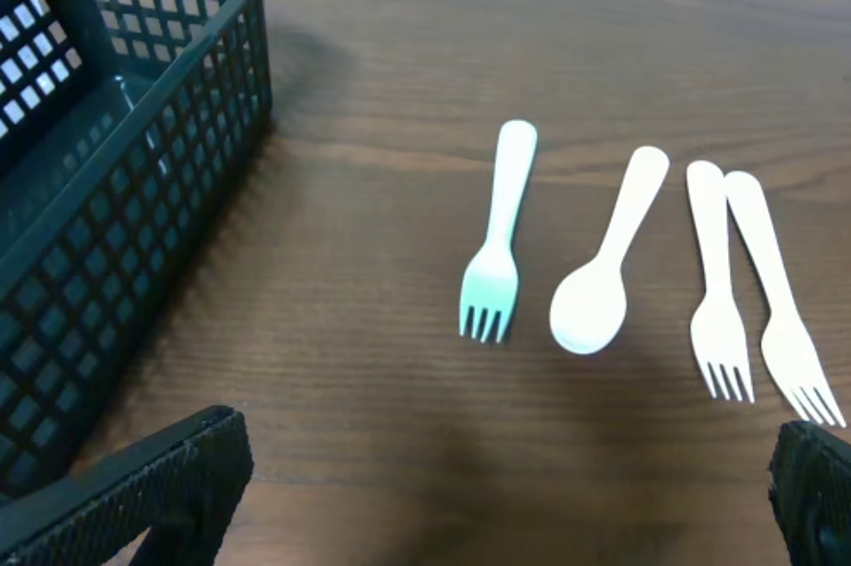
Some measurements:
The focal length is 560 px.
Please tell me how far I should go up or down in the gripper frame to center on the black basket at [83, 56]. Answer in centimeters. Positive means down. -4.3
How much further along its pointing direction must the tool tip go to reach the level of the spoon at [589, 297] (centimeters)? 16.1
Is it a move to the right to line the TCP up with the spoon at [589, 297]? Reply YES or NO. YES
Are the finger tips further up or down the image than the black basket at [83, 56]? down
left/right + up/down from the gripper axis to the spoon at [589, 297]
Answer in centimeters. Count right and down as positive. 3.8, 5.9
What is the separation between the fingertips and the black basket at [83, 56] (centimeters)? 34.2
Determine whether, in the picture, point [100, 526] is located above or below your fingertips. below
